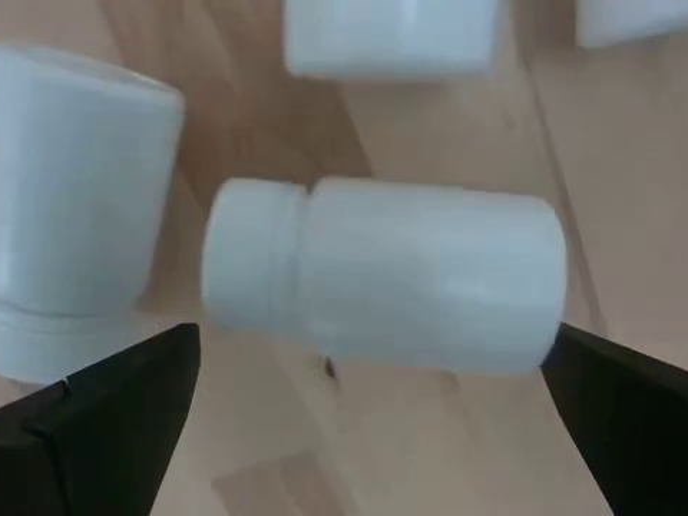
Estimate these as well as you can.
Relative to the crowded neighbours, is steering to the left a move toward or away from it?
toward
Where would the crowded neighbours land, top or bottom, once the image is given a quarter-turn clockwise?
top
